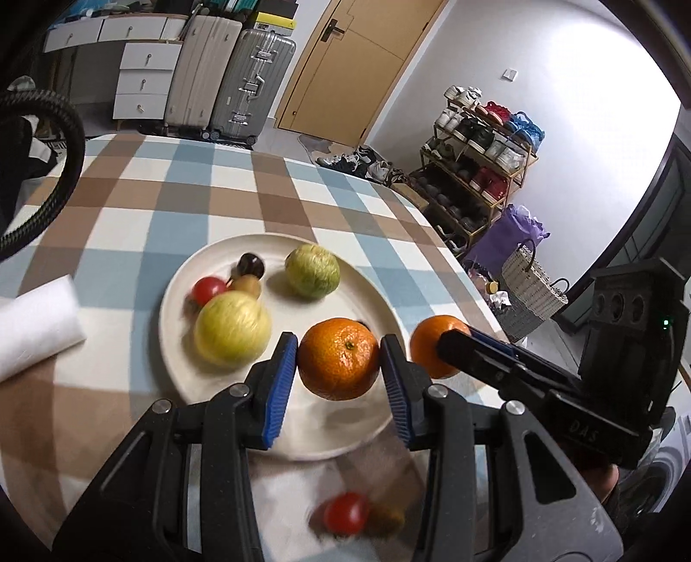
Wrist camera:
The distance between the lens and point (349,418) is 6.9 inches.
Of point (353,260) and point (302,292), the one with the larger depth is point (353,260).
The z-distance from the camera to point (222,81) is 44.3 inches.
Seen from the camera, of point (245,72) and point (321,264) the further one is point (245,72).
The depth of point (290,342) is 4.5 inches.
